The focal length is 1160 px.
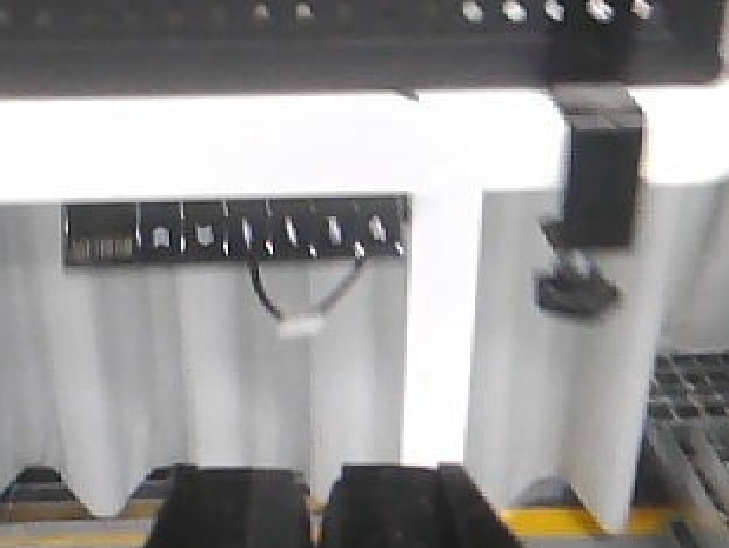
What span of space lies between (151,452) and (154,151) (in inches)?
42.12

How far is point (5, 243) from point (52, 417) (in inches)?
9.91

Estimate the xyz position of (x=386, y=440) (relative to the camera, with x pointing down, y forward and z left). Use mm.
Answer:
(199, 1391, -27)

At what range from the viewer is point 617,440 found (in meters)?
1.39

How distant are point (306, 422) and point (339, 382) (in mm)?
96

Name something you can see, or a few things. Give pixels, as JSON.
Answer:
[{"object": "power strip", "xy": [236, 231]}]

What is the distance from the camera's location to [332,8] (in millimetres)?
448

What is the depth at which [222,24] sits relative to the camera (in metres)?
0.45

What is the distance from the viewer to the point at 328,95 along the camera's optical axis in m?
0.46

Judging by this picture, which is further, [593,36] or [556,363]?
[556,363]

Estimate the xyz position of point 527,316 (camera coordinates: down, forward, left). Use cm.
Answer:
(4.8, 133.1, -18.5)

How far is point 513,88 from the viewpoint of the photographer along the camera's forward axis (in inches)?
18.39

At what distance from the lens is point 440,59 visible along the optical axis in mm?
460

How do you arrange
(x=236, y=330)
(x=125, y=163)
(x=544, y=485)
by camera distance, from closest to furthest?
(x=125, y=163), (x=236, y=330), (x=544, y=485)

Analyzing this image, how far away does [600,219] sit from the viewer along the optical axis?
1.500 feet

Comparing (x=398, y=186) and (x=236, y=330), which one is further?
(x=236, y=330)

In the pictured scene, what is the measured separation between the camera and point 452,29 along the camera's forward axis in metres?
0.45

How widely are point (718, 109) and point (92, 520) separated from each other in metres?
1.12
